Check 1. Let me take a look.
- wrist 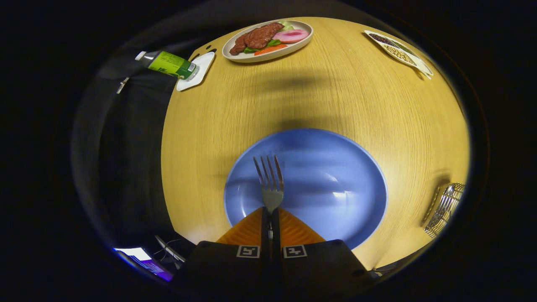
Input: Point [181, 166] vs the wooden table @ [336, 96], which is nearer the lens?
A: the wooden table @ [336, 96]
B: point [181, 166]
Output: A
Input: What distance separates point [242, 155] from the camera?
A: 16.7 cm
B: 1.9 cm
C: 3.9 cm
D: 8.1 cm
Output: A
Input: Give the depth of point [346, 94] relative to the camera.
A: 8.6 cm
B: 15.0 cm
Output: B
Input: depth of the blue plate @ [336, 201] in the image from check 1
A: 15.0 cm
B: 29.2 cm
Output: A
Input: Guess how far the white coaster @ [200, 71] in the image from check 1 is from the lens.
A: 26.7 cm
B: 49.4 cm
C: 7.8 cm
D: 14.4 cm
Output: A
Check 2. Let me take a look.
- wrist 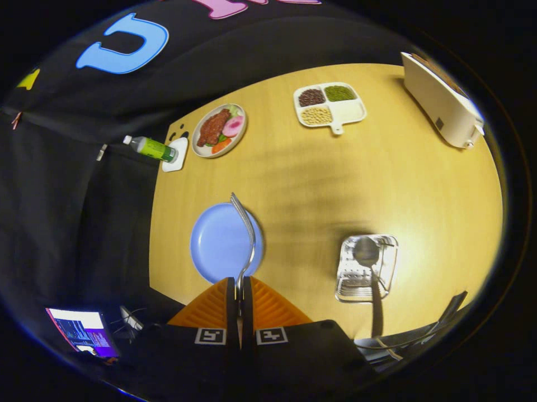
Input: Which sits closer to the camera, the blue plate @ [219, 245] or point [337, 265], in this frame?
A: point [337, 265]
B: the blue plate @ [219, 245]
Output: A
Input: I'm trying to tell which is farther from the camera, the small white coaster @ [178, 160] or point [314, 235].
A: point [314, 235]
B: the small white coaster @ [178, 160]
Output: B
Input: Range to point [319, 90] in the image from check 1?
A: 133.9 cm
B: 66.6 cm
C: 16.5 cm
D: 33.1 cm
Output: C
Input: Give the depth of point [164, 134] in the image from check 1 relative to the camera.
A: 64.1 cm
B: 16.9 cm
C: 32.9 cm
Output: C
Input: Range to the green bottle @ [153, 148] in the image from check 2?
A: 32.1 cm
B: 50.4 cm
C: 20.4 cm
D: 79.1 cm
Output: B
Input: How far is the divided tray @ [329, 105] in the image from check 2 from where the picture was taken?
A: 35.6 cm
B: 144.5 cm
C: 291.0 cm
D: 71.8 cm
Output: A
